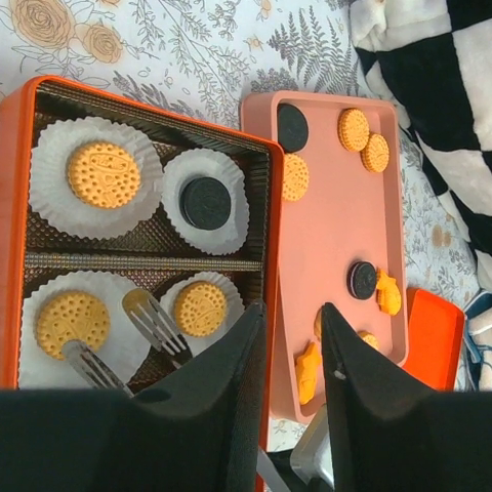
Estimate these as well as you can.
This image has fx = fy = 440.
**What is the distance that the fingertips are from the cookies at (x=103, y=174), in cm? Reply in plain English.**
The cookies at (x=103, y=174) lies roughly 22.5 centimeters from the fingertips.

